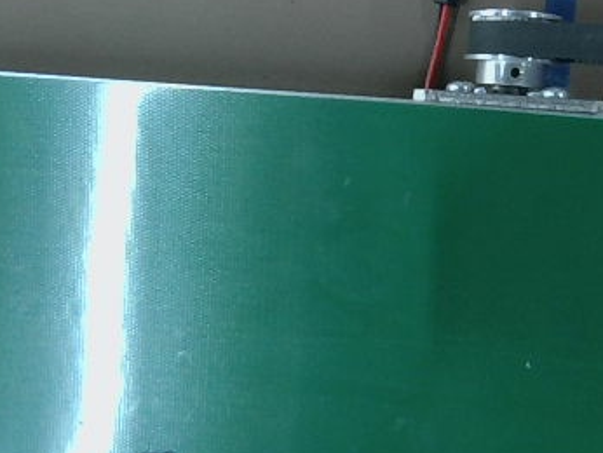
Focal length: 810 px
- What's the range from the camera to the spot at <325, 417>?
- about 23.2 centimetres
- Does the spot at <11, 251> appear deeper in the image than the spot at <183, 74>? (Y/N)
- N
- In this picture, how far from the camera is the spot at <25, 20>?
- about 30.1 centimetres
- camera to the spot at <11, 305> distance pls
- about 24.9 centimetres
